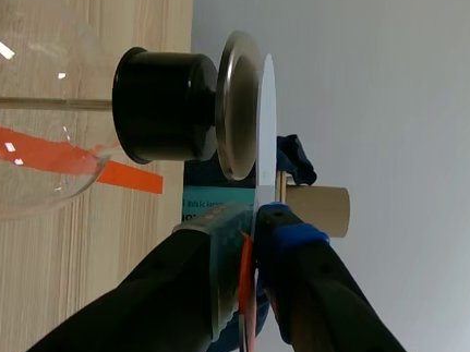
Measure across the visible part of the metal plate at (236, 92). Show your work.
True span ≈ 4.6 cm
Opposite edges: (232, 178), (242, 32)
Apparent span = √((242 − 232)² + (178 − 32)²) = 146 px
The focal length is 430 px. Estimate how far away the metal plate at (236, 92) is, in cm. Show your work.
Distance = focal length × true span ÷ apparent span = 430 × 4.6 ÷ 146 = 13.5 cm
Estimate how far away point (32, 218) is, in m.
0.258
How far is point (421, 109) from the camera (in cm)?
104.2
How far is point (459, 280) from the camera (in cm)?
136.1
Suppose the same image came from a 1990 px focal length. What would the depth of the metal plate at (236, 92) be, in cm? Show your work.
Distance = focal length × true span ÷ apparent span = 1990 × 4.6 ÷ 146 = 62.7 cm
